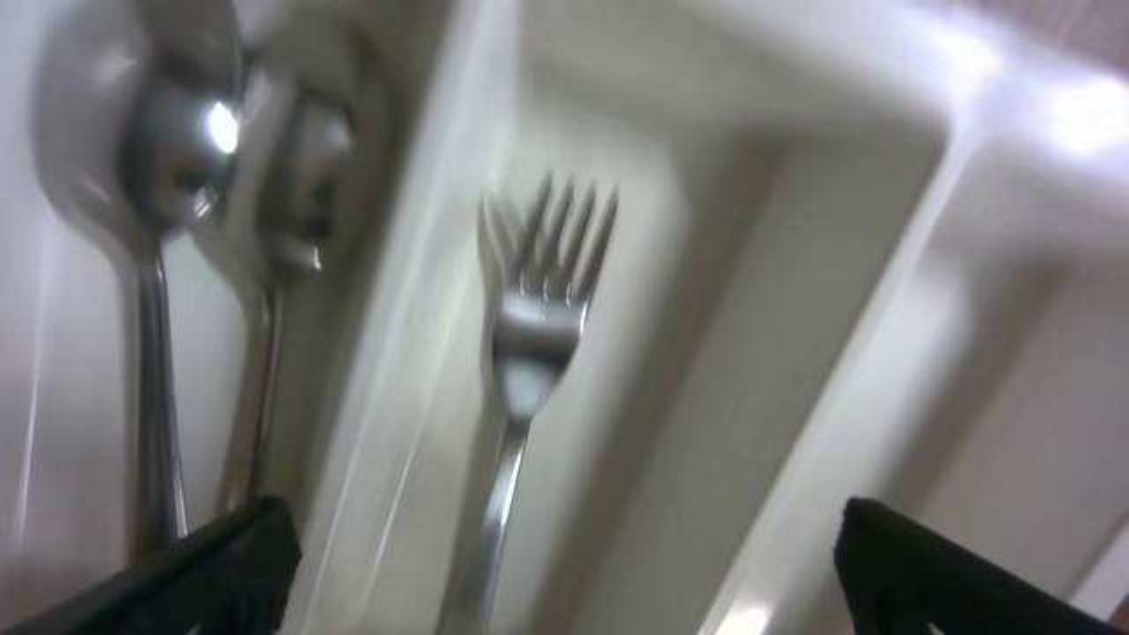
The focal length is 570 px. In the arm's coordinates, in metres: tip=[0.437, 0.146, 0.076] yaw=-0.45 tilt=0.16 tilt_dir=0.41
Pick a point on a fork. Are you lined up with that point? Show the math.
Fork: at (551, 284)
Where the gripper would land: (533, 353)
Gap right in the picture ~ 0.006 m
Gap up in the picture ~ 0.020 m
Picture right, in the arm's axes = (cos(yaw), sin(yaw)) = (cos(-0.45), sin(-0.45)) = (0.900, -0.435)
Picture up, in the arm's axes = (-sin(yaw), cos(yaw)) = (0.435, 0.900)
Move = gap right * picture right + gap up * picture up = 0.006 * (0.900, -0.435) + 0.020 * (0.435, 0.900) = (0.014, 0.015) m
Target = tip + move = (0.437, 0.146) + (0.014, 0.015) = (0.451, 0.161) m
Distance to move = sqrt(0.014**2 + 0.015**2) = 0.021 m
Lined up (within 0.02 m)? 0.021 >= 0.02, so no
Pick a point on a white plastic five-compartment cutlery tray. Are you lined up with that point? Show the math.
White plastic five-compartment cutlery tray: at (852, 337)
Where the gripper would land: (533, 353)
Gap right in the picture ~ 0.071 m
Gap up in the picture ~ 0.018 m
Picture right, in the arm's axes = (cos(yaw), sin(yaw)) = (cos(-0.45), sin(-0.45)) = (0.900, -0.435)
Picture up, in the arm's axes = (-sin(yaw), cos(yaw)) = (0.435, 0.900)
Move = gap right * picture right + gap up * picture up = 0.071 * (0.900, -0.435) + 0.018 * (0.435, 0.900) = (0.072, -0.015) m
Target = tip + move = (0.437, 0.146) + (0.072, -0.015) = (0.509, 0.131) m
Distance to move = sqrt(0.072**2 + (-0.015)**2) = 0.074 m
Lined up (within 0.02 m)? 0.074 >= 0.02, so no
